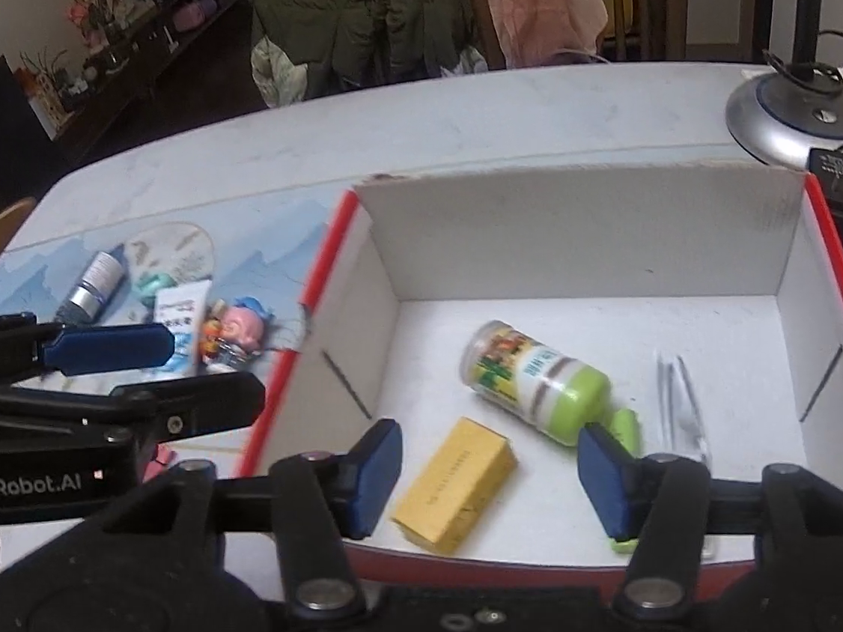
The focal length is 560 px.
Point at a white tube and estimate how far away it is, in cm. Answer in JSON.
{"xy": [180, 315], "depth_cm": 39.6}
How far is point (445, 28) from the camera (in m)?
1.117
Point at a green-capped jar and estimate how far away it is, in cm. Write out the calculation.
Position in the image: (538, 391)
Edges: (470, 340), (605, 423)
Apparent size = sqrt((605 - 470)**2 + (423 - 340)**2) = 158 px
Physical size ~ 8.9 cm
Distance = focal length * physical size / apparent size = 560 * 8.9 / 158 = 31.5 cm
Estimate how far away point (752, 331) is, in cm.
34.0
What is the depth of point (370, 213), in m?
0.343
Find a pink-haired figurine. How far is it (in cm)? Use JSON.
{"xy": [235, 335], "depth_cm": 38.1}
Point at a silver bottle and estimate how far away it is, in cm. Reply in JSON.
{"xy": [92, 287], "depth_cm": 45.7}
